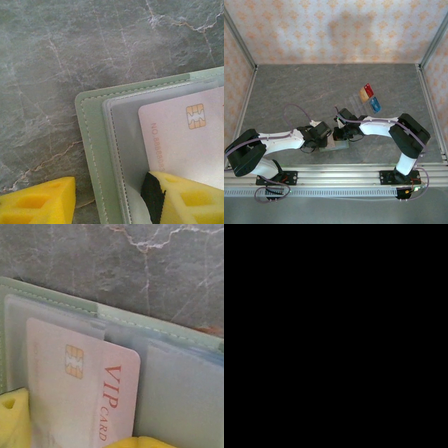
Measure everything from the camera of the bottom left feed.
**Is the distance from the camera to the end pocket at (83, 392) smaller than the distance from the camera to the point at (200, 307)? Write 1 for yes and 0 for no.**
0

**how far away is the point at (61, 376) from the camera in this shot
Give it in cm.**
10.8

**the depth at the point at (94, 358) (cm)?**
9.7

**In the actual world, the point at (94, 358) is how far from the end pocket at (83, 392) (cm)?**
1.5

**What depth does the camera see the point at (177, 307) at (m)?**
0.083

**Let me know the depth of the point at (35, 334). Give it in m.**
0.115

